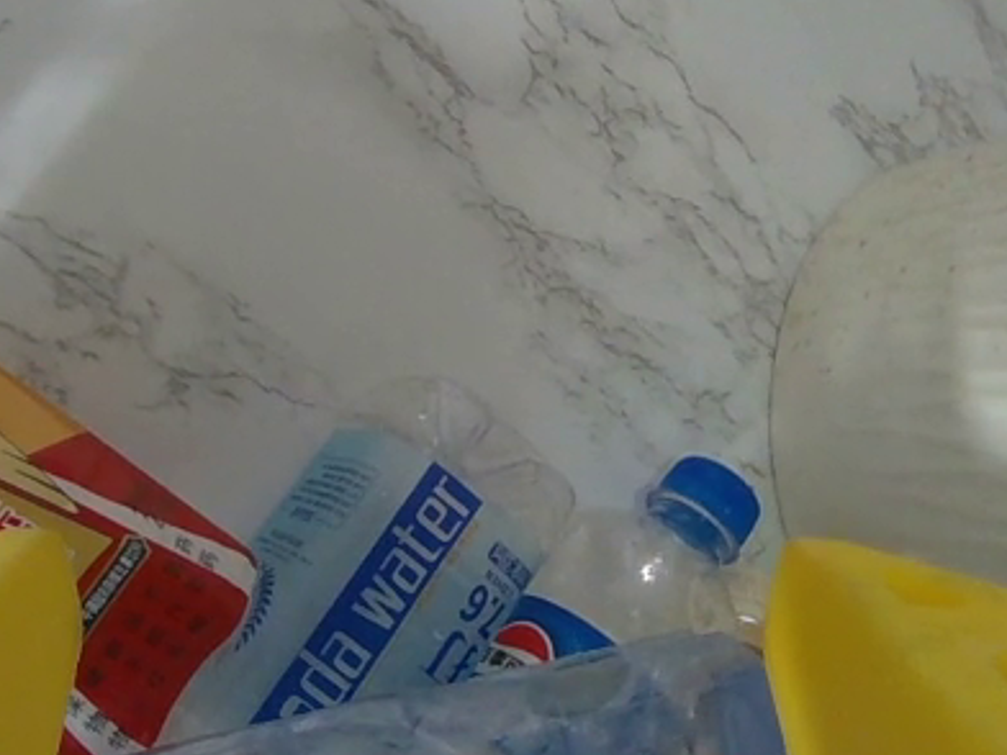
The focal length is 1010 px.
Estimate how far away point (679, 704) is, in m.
0.213
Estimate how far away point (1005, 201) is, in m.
0.309
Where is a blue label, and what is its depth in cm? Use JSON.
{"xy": [412, 548], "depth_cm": 23.2}
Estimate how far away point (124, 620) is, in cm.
20.1
